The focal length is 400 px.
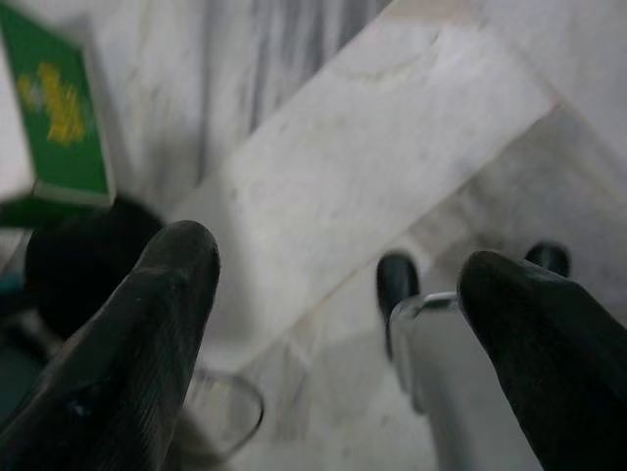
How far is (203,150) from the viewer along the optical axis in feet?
2.22

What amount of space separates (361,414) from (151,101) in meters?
0.64

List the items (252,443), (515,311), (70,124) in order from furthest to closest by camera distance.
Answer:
1. (252,443)
2. (70,124)
3. (515,311)

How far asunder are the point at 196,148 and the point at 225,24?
21.0cm

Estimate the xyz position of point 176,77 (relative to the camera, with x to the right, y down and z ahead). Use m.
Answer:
(-0.236, -0.265, 0.672)

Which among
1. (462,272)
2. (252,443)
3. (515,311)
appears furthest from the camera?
(252,443)

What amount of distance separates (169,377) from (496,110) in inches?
26.10

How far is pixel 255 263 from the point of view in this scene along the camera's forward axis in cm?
67.4

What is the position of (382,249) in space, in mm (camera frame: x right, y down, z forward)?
(107, 25, 652)

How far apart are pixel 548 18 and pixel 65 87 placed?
740mm

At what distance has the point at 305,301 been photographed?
26.38 inches

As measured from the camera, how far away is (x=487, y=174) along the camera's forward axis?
627 mm

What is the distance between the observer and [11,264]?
0.73 meters

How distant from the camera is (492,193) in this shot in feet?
2.06

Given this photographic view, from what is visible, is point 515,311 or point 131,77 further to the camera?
point 131,77

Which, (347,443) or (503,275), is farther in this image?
(347,443)

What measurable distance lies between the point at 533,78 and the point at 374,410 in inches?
23.13

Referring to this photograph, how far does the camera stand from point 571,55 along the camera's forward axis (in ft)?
1.97

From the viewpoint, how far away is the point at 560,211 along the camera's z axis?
62.2 centimetres

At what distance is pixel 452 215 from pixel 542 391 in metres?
0.60

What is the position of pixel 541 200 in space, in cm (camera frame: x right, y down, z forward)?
(35.2, -5.3, 62.3)

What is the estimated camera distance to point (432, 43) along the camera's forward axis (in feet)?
2.03

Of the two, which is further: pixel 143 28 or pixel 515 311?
pixel 143 28
